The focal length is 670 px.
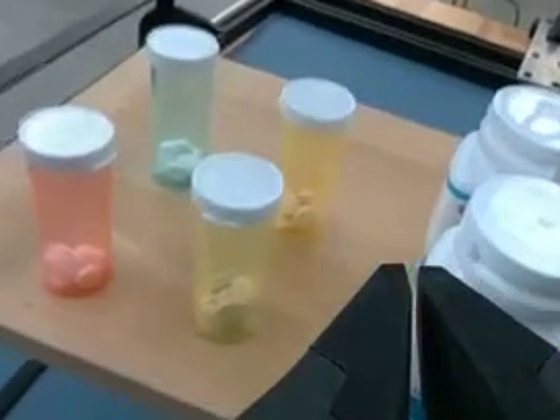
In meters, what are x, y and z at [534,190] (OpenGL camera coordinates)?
(0.069, 0.005, -0.175)

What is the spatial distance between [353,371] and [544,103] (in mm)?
171

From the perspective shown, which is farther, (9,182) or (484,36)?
(484,36)

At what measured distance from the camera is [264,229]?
0.198 m

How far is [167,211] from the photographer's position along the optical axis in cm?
26.5

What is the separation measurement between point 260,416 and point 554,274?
11.5 cm

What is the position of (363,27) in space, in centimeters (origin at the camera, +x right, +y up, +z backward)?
(9.4, 20.2, -72.5)

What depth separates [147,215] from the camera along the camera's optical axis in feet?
0.862

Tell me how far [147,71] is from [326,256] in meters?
0.144

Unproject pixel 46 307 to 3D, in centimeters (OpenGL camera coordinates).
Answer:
(-7.5, -3.1, -22.7)

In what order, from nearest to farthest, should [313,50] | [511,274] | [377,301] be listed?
[377,301], [511,274], [313,50]

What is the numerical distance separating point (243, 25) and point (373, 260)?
50.2 centimetres

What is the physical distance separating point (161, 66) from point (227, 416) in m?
0.125

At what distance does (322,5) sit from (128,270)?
578mm

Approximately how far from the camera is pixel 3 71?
278 mm

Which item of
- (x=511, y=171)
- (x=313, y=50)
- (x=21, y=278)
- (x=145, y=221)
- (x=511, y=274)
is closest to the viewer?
(x=511, y=274)

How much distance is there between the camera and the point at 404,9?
0.781 meters

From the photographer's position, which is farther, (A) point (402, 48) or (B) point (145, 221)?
(A) point (402, 48)

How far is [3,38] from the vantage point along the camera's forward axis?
2260 mm

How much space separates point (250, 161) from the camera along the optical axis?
20.2 cm

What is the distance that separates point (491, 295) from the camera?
0.164m

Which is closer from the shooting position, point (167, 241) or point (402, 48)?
point (167, 241)

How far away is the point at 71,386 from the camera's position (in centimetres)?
38.1
